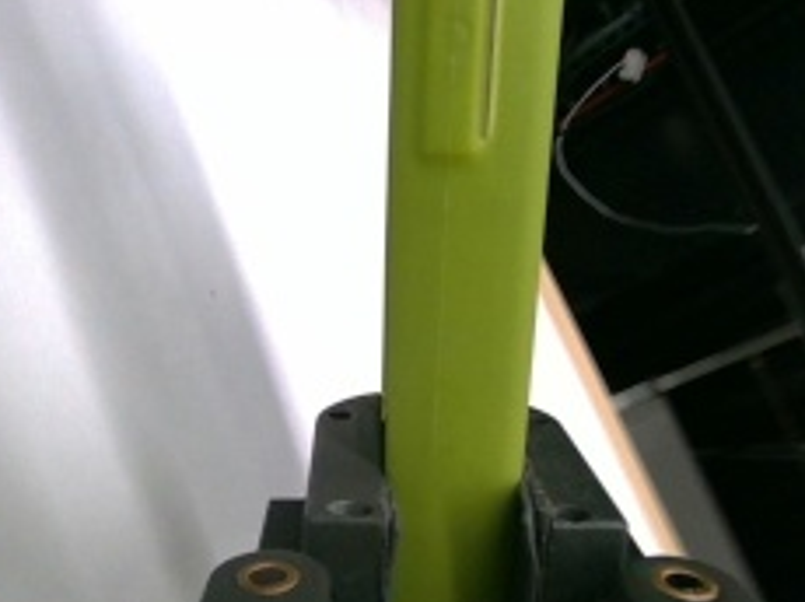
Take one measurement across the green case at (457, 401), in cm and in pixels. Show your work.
Physical span ~ 1.5 cm
Opposite edges: (383, 399), (526, 404)
Span in the image = sqrt((526 - 383)**2 + (404 - 399)**2) = 143 px
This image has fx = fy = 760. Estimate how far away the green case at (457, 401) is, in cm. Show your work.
Depth = focal length * physical span / span in the image = 760 * 1.5 / 143 = 8.0 cm
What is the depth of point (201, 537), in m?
0.17
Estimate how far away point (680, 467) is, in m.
1.67
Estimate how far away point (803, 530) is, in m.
1.70
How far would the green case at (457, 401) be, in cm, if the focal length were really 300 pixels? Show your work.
Depth = focal length * physical span / span in the image = 300 * 1.5 / 143 = 3.1 cm
